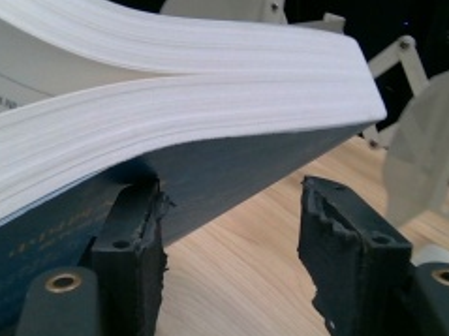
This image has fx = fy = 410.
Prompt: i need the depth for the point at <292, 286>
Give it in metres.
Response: roughly 0.31 metres

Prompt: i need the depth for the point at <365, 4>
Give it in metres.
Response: roughly 1.35 metres

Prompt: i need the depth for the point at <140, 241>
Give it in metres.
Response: roughly 0.07 metres

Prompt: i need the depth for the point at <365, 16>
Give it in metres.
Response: roughly 1.37 metres

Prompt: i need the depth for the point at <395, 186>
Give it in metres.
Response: roughly 0.30 metres

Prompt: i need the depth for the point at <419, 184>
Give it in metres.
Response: roughly 0.33 metres

